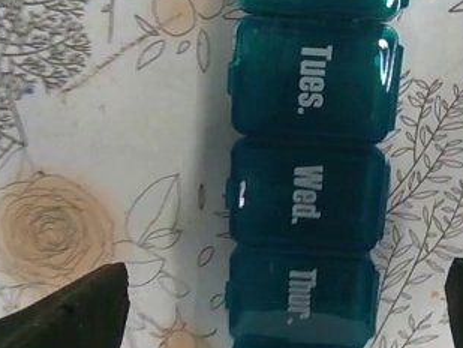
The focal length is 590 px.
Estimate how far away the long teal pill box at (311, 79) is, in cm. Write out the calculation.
True size ≈ 4.0 cm
Endpoints: (229, 75), (398, 84)
Size in the image = √((398 − 229)² + (84 − 75)²) = 169 px
Distance = focal length × true size ÷ size in the image = 590 × 4.0 ÷ 169 = 14.0 cm
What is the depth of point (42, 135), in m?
0.17
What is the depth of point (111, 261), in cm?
18.2
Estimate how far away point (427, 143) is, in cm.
16.6
